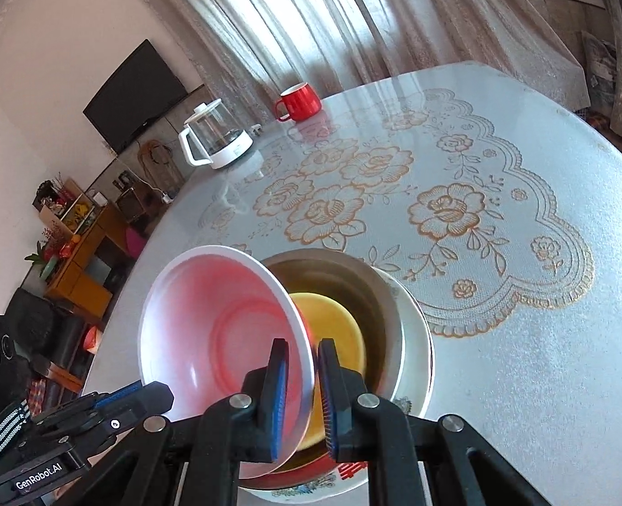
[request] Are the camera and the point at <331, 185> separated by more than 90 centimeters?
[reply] No
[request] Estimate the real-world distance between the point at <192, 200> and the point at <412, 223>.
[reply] About 56.4 centimeters
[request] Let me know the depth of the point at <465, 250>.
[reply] About 23.4 centimeters
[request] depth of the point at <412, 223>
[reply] About 28.5 centimeters
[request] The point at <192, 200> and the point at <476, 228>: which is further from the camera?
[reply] The point at <192, 200>
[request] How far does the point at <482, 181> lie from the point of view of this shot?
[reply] About 27.9 centimeters
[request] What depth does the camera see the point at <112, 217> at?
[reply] About 246.6 centimeters
